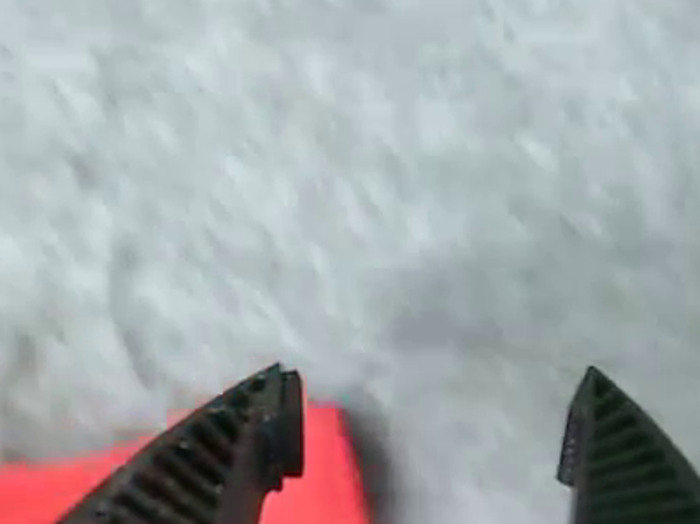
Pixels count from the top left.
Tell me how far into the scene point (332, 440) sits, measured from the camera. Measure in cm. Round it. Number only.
15

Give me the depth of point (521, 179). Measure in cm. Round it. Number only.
14

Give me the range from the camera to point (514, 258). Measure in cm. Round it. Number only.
14

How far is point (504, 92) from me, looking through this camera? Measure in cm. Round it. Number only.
14

